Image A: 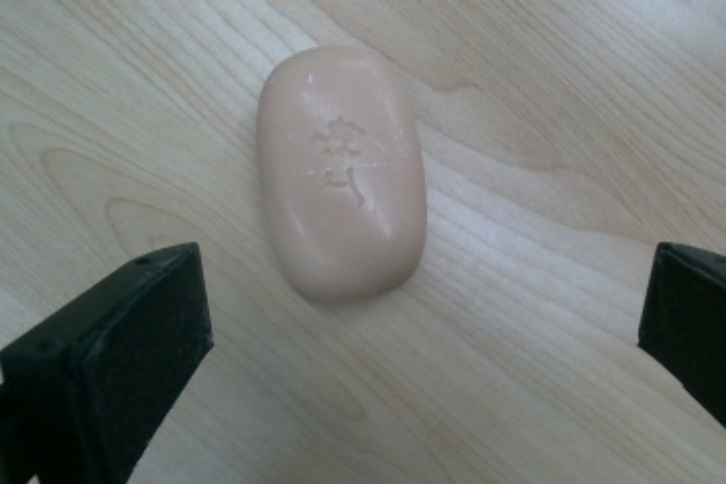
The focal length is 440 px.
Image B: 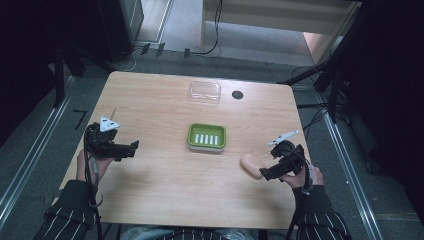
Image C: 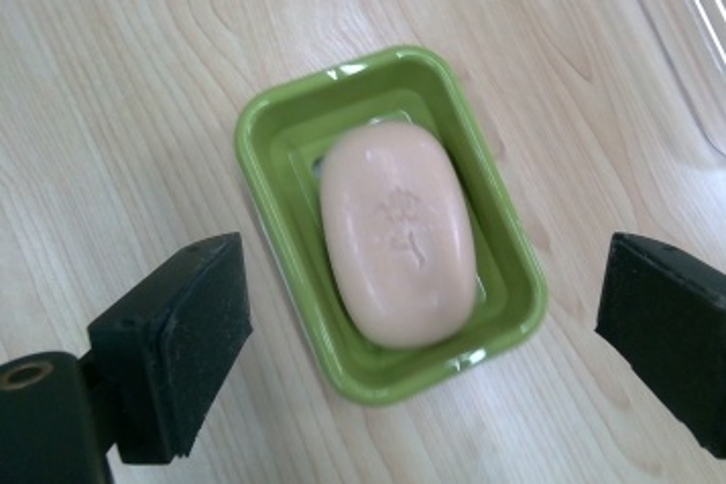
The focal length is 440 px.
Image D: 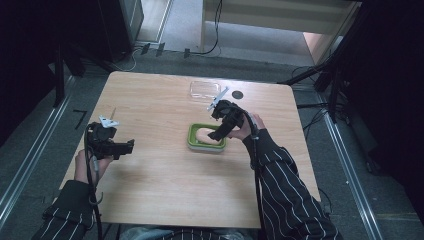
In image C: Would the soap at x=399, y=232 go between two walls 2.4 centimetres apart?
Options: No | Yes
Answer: No
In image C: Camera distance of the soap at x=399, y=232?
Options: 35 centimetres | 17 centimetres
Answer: 17 centimetres
